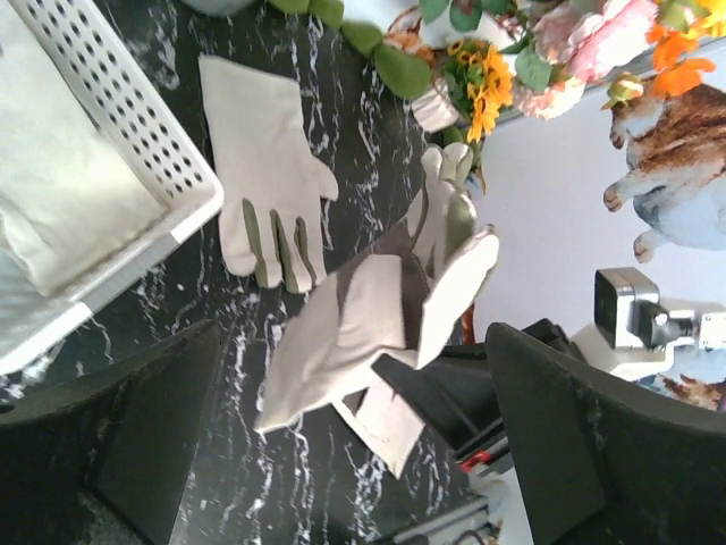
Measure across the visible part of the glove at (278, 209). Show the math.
Physical span ≈ 25.9 cm
Endpoints: (261, 71), (288, 290)
Span in the image = sqrt((288 - 261)^2 + (290 - 71)^2) = 221 px
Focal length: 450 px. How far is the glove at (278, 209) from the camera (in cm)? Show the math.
Distance from the camera = focal length * physical span / span in the image = 450 * 25.9 / 221 = 52.7 cm
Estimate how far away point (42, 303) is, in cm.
31.7
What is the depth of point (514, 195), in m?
0.863
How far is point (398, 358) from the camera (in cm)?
28.7
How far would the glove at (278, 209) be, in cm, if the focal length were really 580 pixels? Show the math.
Distance from the camera = focal length * physical span / span in the image = 580 * 25.9 / 221 = 68.0 cm
